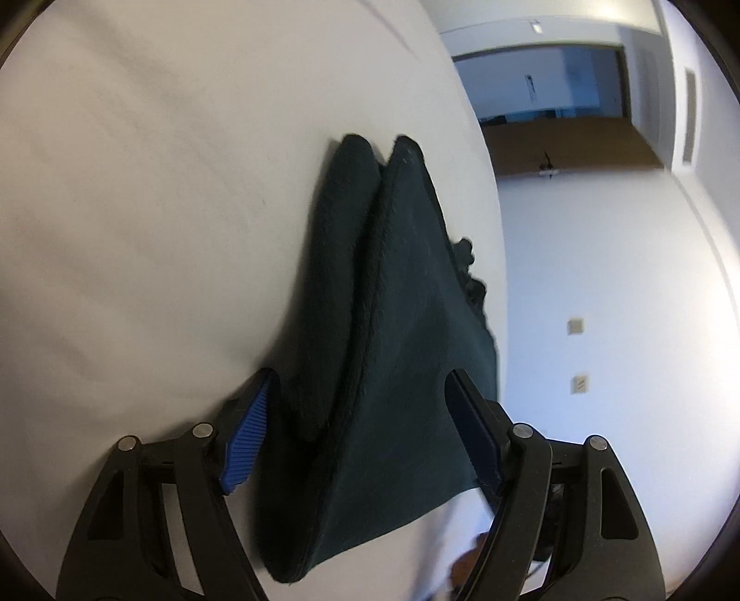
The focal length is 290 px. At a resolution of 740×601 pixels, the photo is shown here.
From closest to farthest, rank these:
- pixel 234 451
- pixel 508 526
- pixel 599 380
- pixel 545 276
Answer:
pixel 508 526, pixel 234 451, pixel 599 380, pixel 545 276

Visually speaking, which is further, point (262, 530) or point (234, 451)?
point (262, 530)

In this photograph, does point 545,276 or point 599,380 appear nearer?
point 599,380

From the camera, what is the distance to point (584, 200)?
5.580 feet

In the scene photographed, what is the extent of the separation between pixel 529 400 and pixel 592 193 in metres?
1.792

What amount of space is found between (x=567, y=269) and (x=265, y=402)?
6.859 feet

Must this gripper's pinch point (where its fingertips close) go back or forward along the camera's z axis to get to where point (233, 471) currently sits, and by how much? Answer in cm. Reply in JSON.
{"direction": "back", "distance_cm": 6.7}

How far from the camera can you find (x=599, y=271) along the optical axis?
1.455 metres

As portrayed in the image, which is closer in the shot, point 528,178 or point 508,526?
point 508,526

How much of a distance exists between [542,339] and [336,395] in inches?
69.86

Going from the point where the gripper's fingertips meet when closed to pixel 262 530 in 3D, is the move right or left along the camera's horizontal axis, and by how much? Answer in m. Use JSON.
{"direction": "left", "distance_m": 0.047}

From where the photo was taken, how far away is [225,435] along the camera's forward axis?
7.0 cm

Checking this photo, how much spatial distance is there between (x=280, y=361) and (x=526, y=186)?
265.2 cm

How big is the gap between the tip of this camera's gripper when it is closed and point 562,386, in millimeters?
1696

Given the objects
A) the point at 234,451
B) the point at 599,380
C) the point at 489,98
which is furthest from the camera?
the point at 489,98

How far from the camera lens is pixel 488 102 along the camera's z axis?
98.15 inches

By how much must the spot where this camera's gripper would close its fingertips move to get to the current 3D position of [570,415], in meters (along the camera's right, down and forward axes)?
(1.167, 0.599, 1.068)

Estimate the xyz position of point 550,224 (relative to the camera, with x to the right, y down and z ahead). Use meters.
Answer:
(1.438, -0.607, 1.798)

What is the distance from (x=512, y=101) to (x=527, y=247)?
211.5cm

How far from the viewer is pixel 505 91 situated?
2.269 meters

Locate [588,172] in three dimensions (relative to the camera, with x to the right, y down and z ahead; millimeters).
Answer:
(2007, -1172, 1751)

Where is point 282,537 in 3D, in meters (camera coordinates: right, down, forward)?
(-0.038, 0.109, 0.095)

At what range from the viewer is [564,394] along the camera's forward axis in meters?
1.274

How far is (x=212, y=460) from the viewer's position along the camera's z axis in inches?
2.42

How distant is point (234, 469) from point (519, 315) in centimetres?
188.7

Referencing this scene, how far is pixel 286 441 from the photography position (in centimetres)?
10.8

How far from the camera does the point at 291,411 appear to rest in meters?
0.111
